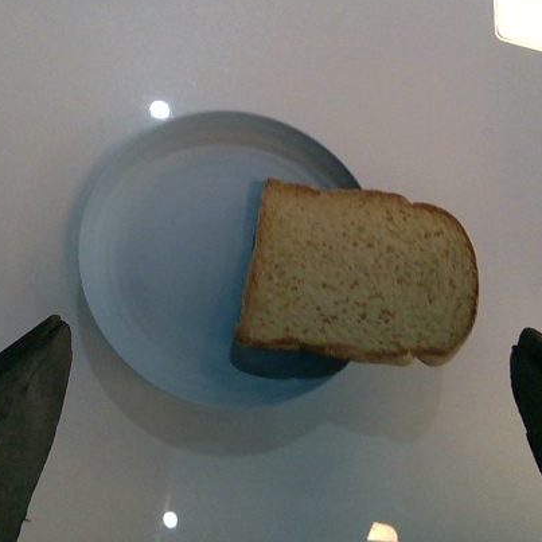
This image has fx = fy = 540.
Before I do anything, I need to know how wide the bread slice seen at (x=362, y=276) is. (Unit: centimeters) About 13.7 cm across.
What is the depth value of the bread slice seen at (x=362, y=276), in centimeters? It's roughly 33.0 cm from the lens.
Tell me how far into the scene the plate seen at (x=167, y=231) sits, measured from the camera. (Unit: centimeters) Roughly 36.0 cm.
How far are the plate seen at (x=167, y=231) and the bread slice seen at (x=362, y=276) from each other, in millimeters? Around 130 mm, point to point.
